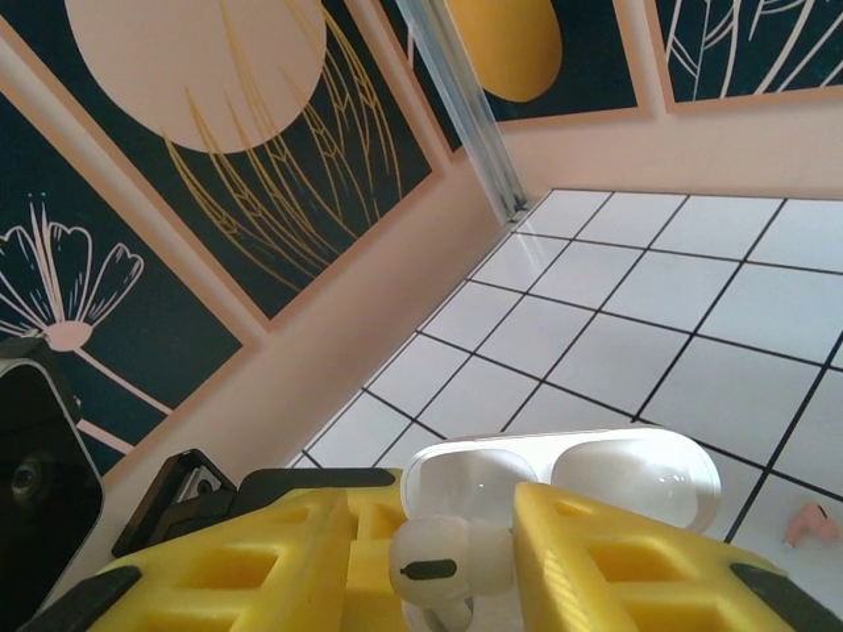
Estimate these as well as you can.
Which side of the open lid is the inner side, facing the salmon-pink earbud located at (808, 526), in the image, left or right?
right
A shout from the camera bounces off each object. Which of the open lid or the salmon-pink earbud located at (808, 526) sends its echo back quicker?
the open lid
Suppose the image is cut in two down the middle and only the left piece is saved. Is the salmon-pink earbud located at (808, 526) in the saved piece?
no
Is it correct to say that the open lid sits nearer to the camera than the salmon-pink earbud located at (808, 526)?
yes
Should a centred tool travel towards or away from the left side of the frame to grab the open lid?
away from
